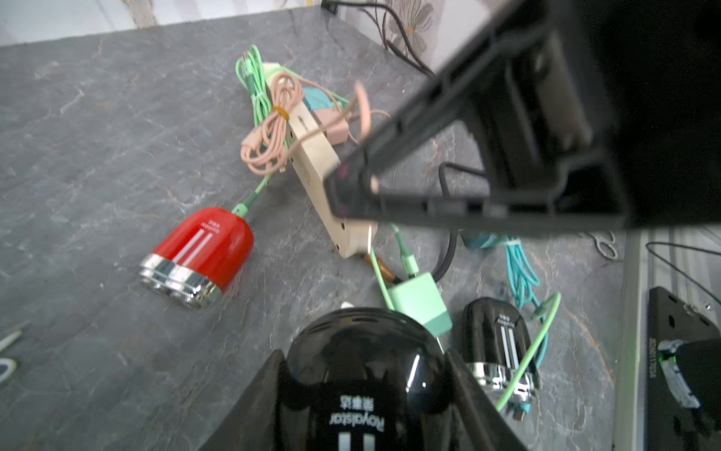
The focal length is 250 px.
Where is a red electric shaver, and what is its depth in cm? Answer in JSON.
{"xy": [191, 268], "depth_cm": 16.9}
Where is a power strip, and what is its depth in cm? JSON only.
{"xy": [314, 160], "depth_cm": 23.6}
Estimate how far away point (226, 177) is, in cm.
25.7
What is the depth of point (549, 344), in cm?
23.8
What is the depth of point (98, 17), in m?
0.34
